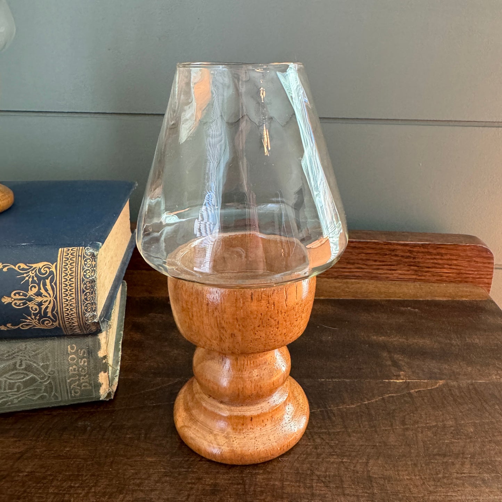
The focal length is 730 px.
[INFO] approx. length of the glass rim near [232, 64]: 6.2 cm
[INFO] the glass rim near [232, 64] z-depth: 35.4 cm
